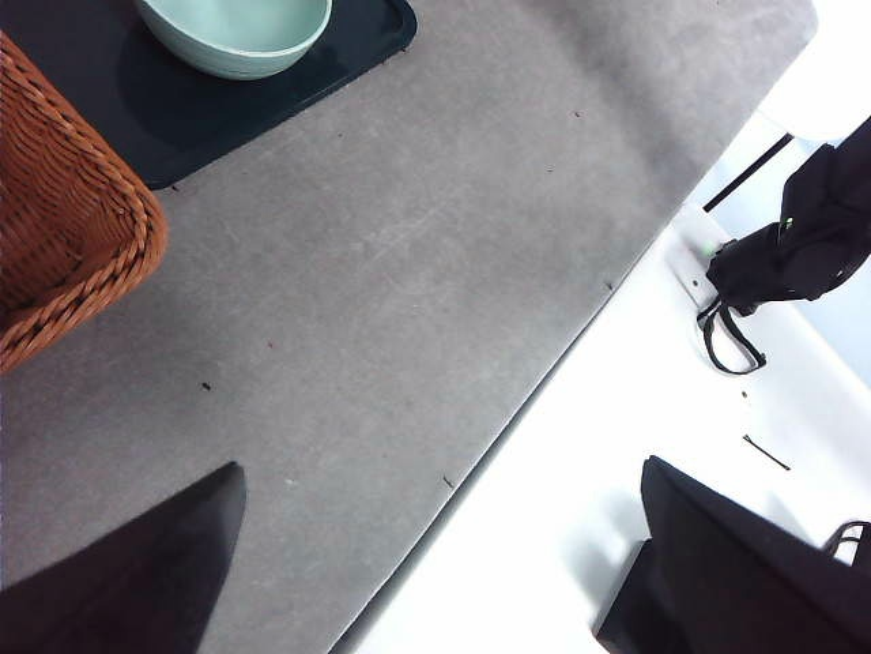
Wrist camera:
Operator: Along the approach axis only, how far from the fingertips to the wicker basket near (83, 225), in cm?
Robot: 21.3
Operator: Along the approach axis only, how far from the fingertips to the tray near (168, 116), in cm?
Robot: 29.7
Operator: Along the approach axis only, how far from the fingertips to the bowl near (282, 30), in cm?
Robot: 34.5
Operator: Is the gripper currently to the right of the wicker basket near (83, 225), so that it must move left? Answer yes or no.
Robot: Yes.
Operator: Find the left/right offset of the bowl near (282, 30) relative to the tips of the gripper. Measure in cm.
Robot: left by 10.8
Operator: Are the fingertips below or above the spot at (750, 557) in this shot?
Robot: Above.
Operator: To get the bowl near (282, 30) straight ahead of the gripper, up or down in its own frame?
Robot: up
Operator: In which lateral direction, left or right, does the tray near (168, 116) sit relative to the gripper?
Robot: left
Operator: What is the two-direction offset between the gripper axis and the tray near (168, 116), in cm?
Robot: left by 17.1, then up by 5.9
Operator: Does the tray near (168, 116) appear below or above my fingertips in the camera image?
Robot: Above.
